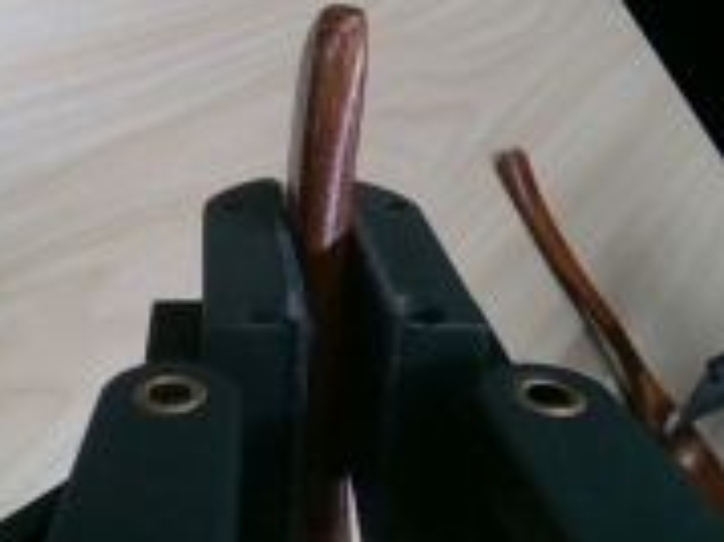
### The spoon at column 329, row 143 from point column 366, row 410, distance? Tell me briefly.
Roughly 1.1 inches in a straight line.

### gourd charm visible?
nope

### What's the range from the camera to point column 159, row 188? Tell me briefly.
That's 10.3 inches.

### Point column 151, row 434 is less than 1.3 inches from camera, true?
nope

